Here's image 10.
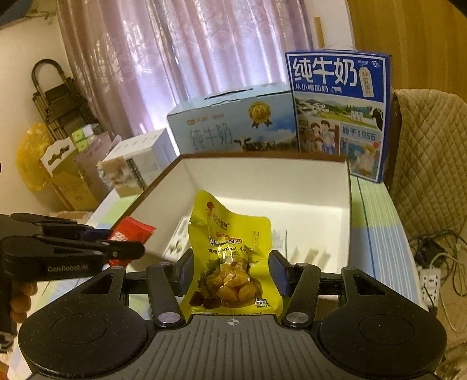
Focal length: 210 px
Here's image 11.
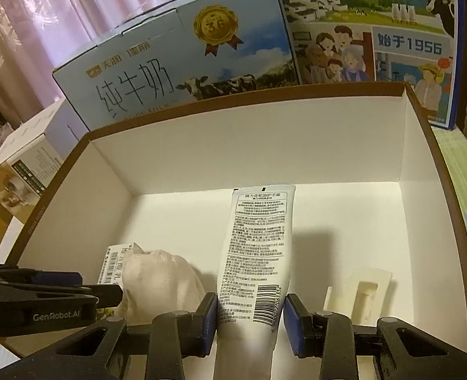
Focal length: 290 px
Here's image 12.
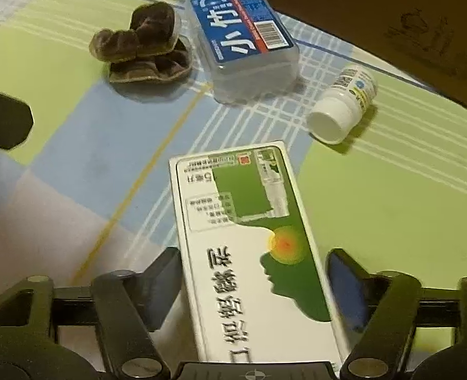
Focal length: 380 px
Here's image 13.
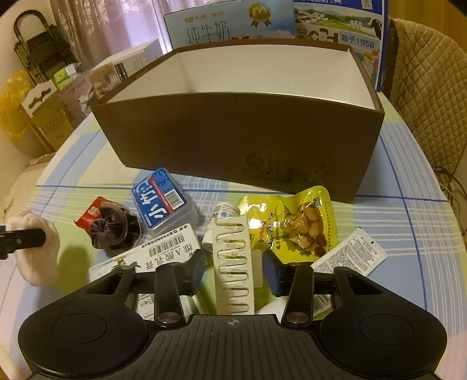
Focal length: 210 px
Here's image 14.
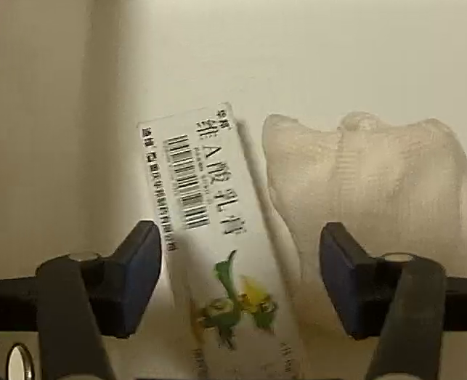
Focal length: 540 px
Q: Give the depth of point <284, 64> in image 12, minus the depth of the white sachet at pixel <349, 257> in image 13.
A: 41 mm
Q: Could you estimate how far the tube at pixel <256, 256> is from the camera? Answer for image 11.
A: 150 mm
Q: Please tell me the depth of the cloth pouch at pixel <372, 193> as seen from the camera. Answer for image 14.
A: 168 mm
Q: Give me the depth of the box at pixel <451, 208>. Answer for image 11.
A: 125 mm
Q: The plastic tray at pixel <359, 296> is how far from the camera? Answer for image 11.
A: 198 mm
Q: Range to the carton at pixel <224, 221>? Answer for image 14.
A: 197 mm
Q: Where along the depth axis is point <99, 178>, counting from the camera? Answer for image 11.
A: 342 mm
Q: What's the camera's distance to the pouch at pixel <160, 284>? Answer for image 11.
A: 227 mm
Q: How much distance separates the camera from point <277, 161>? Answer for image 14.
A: 185 mm
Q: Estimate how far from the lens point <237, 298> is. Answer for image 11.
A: 135 mm
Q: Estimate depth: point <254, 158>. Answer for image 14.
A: 232 mm
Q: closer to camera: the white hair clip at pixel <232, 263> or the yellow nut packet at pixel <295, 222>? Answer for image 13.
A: The white hair clip
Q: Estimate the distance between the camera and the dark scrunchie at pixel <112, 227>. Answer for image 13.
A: 211 mm
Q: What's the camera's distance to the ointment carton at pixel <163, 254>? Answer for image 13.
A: 191 mm
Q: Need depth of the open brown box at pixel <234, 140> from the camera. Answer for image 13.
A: 209 mm
